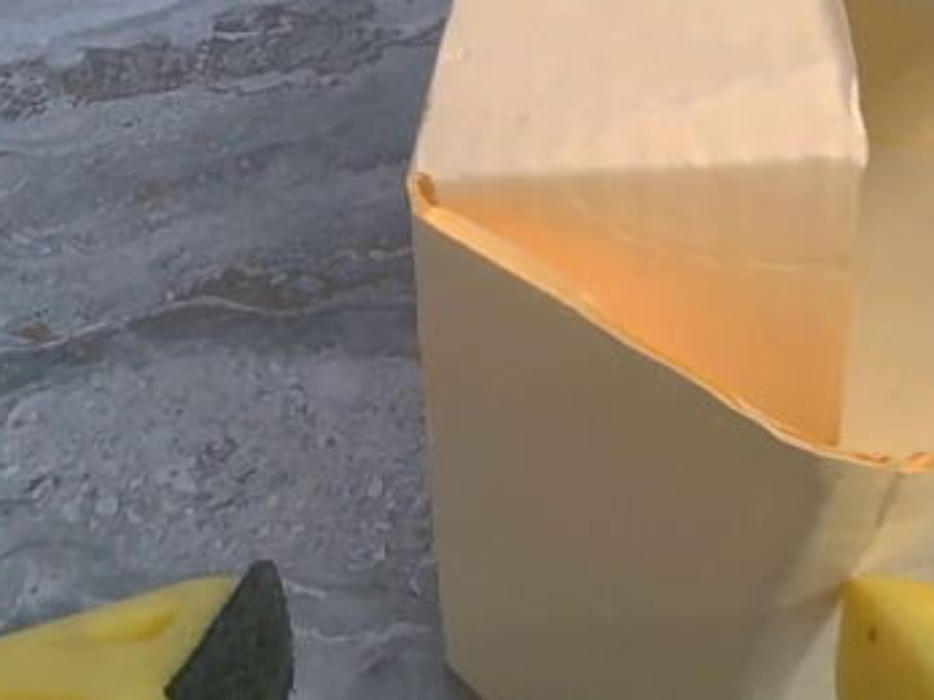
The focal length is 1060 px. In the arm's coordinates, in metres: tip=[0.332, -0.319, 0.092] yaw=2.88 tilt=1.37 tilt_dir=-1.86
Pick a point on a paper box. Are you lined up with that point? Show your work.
Paper box: pixel (784, 319)
Spot straight below the gripper: below the picture
Error right in the picture ≈ 0.018 m
Error up in the picture ≈ 0.017 m
Picture right, in the arm's axes = (cos(yaw), sin(yaw)) = (cos(2.88), sin(2.88)) = (-0.966, 0.259)
Picture up, in the arm's axes = (-sin(yaw), cos(yaw)) = (-0.259, -0.966)
Move = error right * picture right + error up * picture up = 0.018 * (-0.966, 0.259) + 0.017 * (-0.259, -0.966) = (-0.022, -0.012) m
Target = tip + move = (0.332, -0.319) + (-0.022, -0.012) = (0.310, -0.331) m
Distance to move = sqrt((-0.022)^2 + (-0.012)^2) = 0.025 m
Lined up (within 0.02 m)? 0.025 >= 0.02, so no
